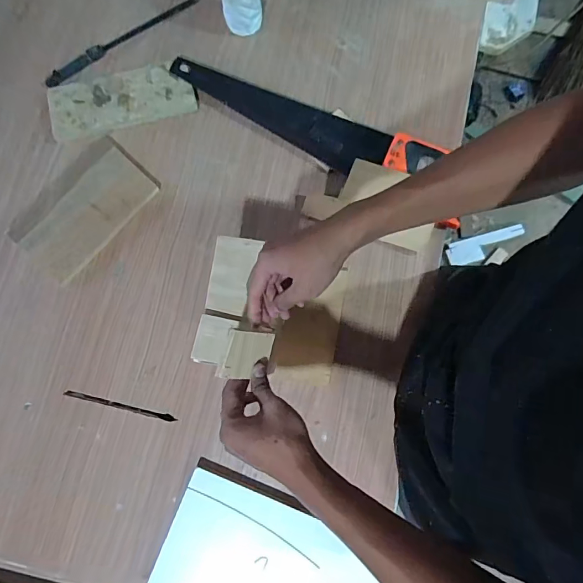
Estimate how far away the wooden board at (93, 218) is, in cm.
66.3
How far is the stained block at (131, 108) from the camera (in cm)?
69.9
